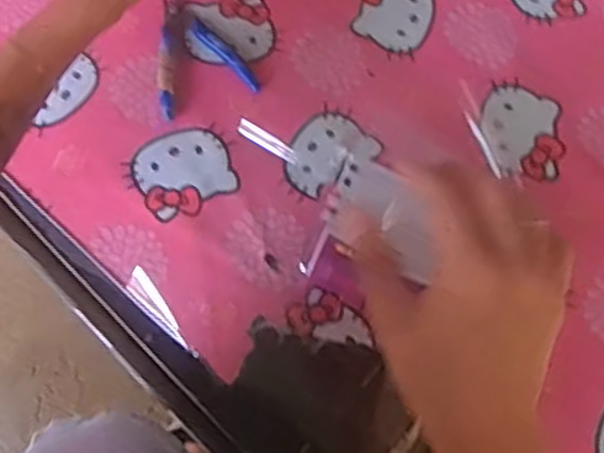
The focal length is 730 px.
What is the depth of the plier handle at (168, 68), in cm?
64.0
